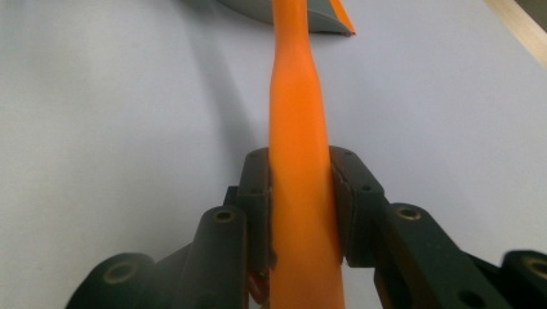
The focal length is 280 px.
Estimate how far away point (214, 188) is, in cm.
15.7
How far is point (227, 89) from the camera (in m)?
0.19
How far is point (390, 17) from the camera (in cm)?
26.7
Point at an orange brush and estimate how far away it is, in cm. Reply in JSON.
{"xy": [301, 193], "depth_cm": 8.5}
